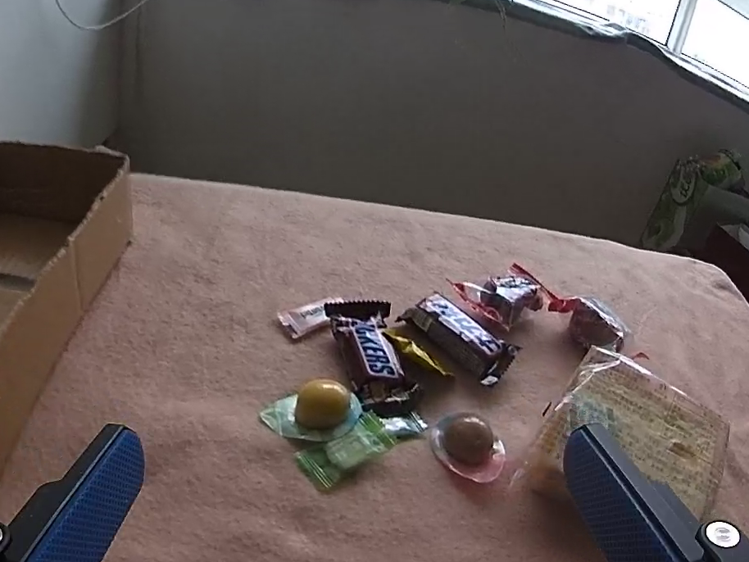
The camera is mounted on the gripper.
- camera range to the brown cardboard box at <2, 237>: 0.315 m
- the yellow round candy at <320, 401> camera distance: 0.249 m
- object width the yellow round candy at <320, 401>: 0.027 m
